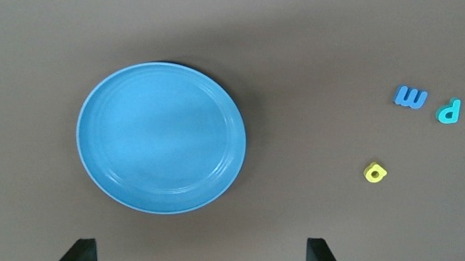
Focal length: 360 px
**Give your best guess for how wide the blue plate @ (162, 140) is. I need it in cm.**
19.6 cm

